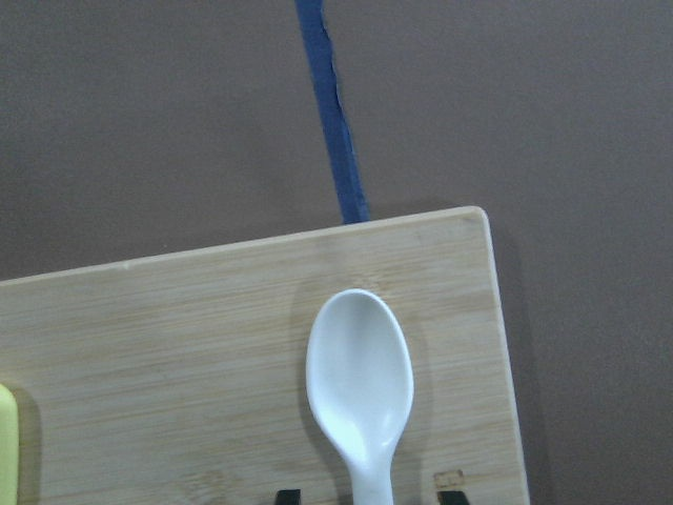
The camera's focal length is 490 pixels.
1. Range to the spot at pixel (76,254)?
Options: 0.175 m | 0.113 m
0.175 m
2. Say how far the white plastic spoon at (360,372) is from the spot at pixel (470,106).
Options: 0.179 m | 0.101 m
0.101 m
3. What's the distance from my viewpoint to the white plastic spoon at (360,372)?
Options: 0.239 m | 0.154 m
0.154 m
